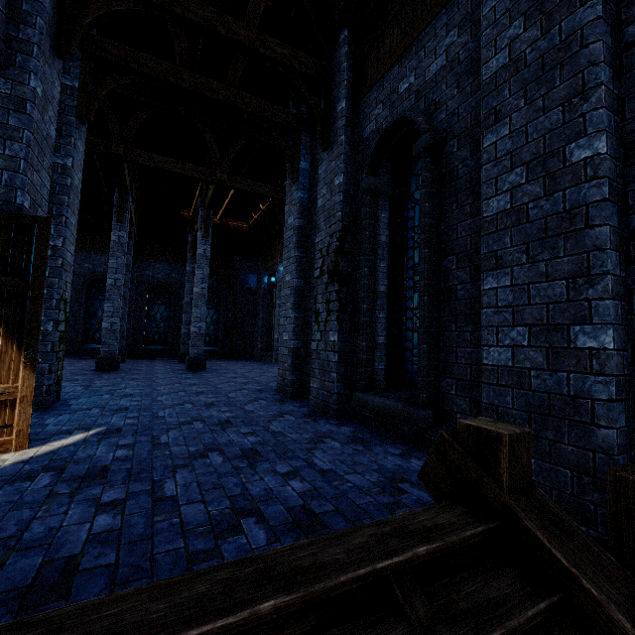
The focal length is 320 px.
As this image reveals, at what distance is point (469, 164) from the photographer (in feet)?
12.4

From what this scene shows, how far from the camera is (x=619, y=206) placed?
2.48 meters

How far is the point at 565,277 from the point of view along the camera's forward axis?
2570 millimetres

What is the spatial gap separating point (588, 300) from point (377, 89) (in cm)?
510

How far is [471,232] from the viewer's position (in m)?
3.70

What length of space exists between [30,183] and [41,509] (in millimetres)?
3853

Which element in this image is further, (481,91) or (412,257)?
(412,257)

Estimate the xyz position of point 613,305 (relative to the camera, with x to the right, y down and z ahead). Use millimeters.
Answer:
(2186, -92, 2344)

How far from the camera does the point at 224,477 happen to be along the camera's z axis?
3.04 meters

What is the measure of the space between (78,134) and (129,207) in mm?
6803

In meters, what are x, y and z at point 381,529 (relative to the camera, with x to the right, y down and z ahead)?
(0.38, 1.25, 1.87)

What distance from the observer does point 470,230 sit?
146 inches

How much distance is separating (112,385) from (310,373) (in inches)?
216

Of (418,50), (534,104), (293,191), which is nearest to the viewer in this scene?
(534,104)

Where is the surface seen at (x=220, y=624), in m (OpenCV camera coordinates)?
(-0.37, 1.18, 1.22)

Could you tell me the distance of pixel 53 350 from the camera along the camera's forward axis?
18.1 feet

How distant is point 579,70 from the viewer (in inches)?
101

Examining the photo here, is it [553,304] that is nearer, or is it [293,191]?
[553,304]

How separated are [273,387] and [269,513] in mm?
6631

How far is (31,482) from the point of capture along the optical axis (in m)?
2.79

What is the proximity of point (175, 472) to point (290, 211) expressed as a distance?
664cm

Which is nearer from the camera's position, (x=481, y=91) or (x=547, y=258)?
(x=547, y=258)

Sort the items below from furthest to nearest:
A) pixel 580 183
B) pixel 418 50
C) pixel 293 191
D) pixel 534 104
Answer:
pixel 293 191
pixel 418 50
pixel 534 104
pixel 580 183
